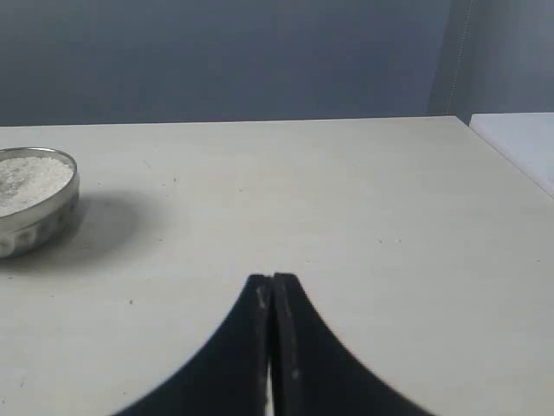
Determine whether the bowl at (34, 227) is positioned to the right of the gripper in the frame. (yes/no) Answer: No.
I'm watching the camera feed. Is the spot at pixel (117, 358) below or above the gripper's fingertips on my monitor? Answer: Below.
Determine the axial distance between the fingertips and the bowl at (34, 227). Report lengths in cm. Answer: Approximately 23.8 cm.
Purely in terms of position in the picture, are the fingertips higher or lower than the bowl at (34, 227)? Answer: Lower.
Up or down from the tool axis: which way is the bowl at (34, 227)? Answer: Down.
